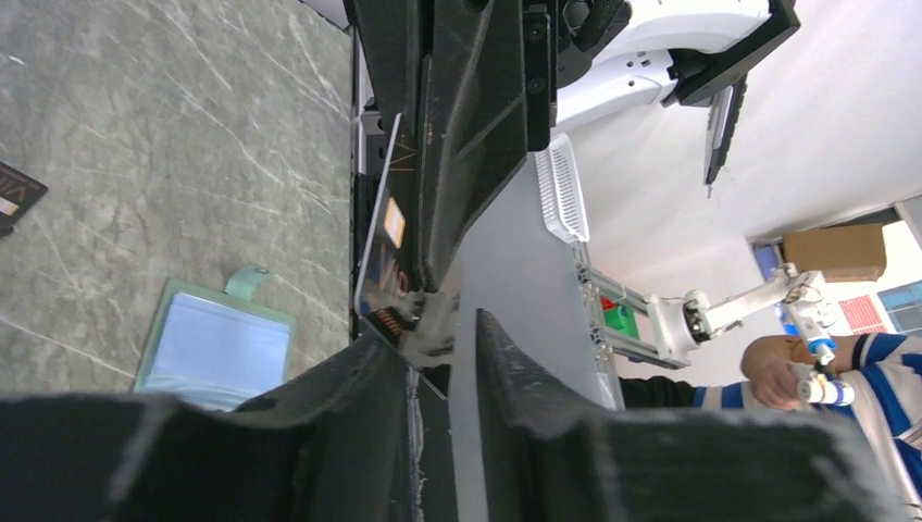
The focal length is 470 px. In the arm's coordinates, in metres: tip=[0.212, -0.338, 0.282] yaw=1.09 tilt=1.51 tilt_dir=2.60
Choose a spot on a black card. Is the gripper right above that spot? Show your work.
Black card: pixel (24, 190)
Spot straight below the gripper: (165, 450)
Error right in the image ≈ -0.135 m
Error up in the image ≈ 0.137 m
Image right, in the arm's axes = (cos(yaw), sin(yaw)) = (cos(1.09), sin(1.09)) = (0.462, 0.887)
Image up, in the arm's axes = (-sin(yaw), cos(yaw)) = (-0.887, 0.462)
Move = error right × image right + error up × image up = -0.135 × (0.462, 0.887) + 0.137 × (-0.887, 0.462) = (-0.184, -0.056) m
New position = tip + move = (0.212, -0.338) + (-0.184, -0.056) = (0.028, -0.394) m
Length of the move = √((-0.184)² + (-0.056)²) = 0.192 m
Lined up (within 0.02 m)? 0.192 ≥ 0.02, so no
